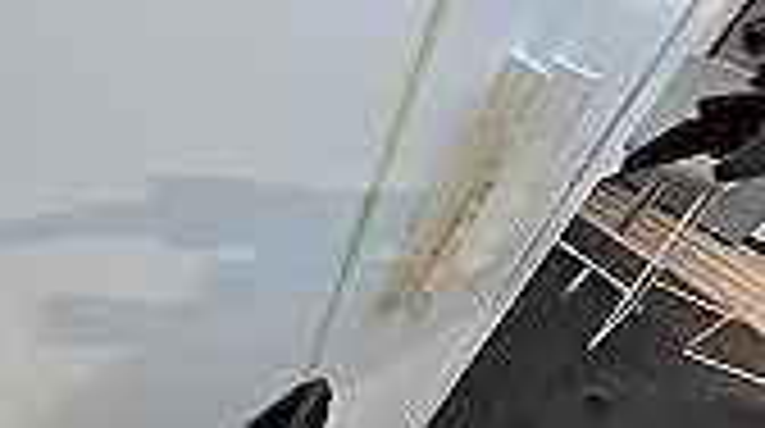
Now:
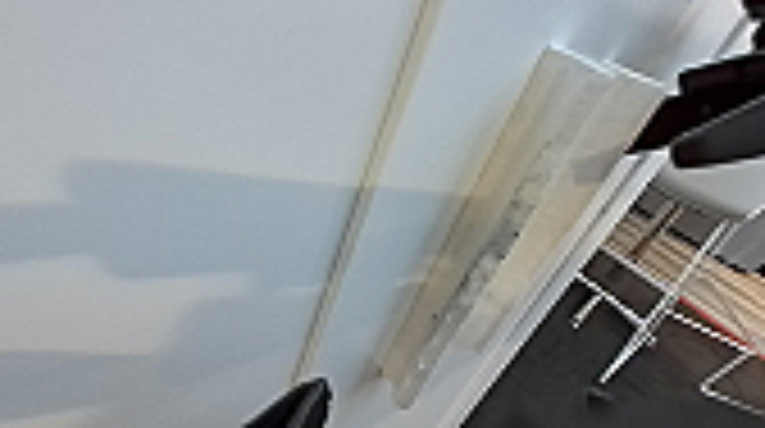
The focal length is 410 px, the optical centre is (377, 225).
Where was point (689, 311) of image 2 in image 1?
[674, 280]
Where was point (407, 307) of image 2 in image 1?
[414, 247]
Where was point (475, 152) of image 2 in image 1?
[461, 127]
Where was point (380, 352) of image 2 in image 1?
[393, 286]
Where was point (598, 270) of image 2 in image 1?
[588, 243]
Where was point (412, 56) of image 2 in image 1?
[419, 67]
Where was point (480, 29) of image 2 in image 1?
[461, 47]
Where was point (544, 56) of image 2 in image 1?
[506, 60]
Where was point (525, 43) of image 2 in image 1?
[493, 52]
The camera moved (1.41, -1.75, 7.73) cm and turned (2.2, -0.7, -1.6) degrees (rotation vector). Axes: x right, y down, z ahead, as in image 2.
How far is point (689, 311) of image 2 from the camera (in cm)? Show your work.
Match in image 1: (674, 280)
Lens distortion: small
Corrected for the turn = (674, 280) rotated by (-2.2, 0.7, 1.6) degrees = (682, 305)
Disparity in x = 682 − 689 = -7 px, too small to triangulate
Depth by eye ≈ 226.1 cm
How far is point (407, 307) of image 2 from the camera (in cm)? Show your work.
Match in image 1: (414, 247)
Lens distortion: small
Corrected for the turn = (414, 247) rotated by (-2.2, 0.7, 1.6) degrees = (418, 264)
Disparity in y = 264 − 307 = -43 px
Pixels from centre = 264 − 225 = 39 px
Depth = (focal length × move down − pixels from centre × move ahead) ÷ disparity = (410 × (-1.75) − 39 × 7.73) ÷ (-43) = (-717.5 − 301.47) ÷ (-43) = -1018.97 ÷ (-43) = 23.7 cm
